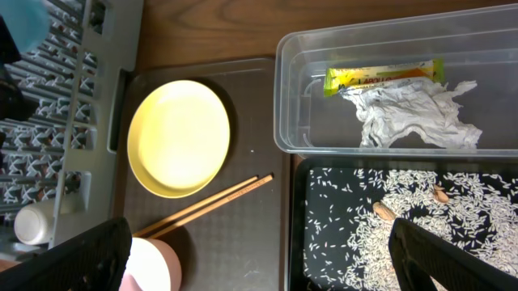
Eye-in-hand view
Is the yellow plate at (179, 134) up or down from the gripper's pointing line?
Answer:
down
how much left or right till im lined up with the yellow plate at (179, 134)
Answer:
12.8 cm to the left
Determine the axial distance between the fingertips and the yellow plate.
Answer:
32.3 cm
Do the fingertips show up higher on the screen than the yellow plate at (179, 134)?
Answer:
no
